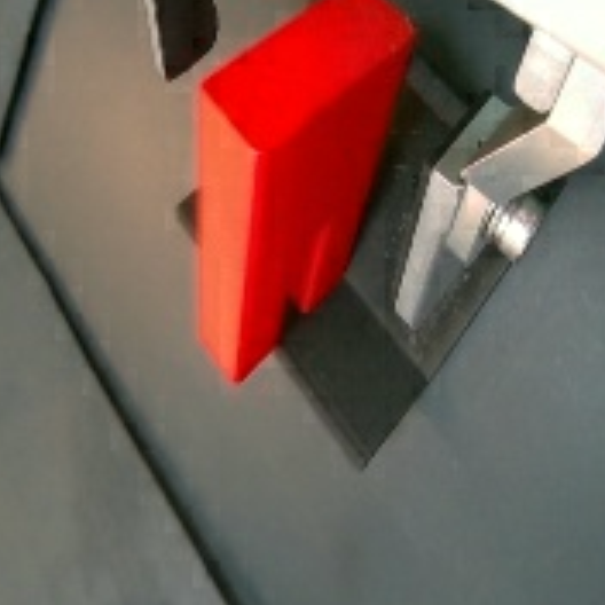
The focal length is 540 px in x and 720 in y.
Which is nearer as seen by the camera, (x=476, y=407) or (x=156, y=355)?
(x=476, y=407)

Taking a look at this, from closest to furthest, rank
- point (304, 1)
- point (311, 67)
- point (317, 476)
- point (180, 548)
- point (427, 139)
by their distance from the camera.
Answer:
point (311, 67) → point (427, 139) → point (304, 1) → point (317, 476) → point (180, 548)

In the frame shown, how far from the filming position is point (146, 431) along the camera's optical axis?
0.323m

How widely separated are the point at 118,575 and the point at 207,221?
19.8cm

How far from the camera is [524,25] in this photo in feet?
0.657

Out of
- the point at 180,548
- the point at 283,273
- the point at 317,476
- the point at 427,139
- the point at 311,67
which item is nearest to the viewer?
the point at 311,67

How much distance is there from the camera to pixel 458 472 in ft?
0.762

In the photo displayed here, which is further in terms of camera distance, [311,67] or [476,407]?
[476,407]

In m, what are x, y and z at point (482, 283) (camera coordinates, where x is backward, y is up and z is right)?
(-0.212, 0.006, 0.069)

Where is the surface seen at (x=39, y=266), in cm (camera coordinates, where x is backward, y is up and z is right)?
(-35.6, 1.9, -18.1)

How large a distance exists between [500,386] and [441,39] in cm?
10.7

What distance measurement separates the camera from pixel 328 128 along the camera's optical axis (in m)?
0.146

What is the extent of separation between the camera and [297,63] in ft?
0.464

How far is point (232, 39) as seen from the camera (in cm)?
26.2

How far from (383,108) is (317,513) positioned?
16.1 centimetres

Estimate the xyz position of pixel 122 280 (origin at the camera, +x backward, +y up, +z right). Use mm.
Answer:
(-320, 10, -110)

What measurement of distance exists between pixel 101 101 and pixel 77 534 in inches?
7.47

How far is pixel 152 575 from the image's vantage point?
0.963ft

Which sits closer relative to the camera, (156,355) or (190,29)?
(190,29)

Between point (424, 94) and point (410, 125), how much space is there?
0.056 feet

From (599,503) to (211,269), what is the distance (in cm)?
15.6

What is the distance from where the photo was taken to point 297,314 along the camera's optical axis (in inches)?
9.08

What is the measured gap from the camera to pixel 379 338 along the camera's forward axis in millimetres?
231
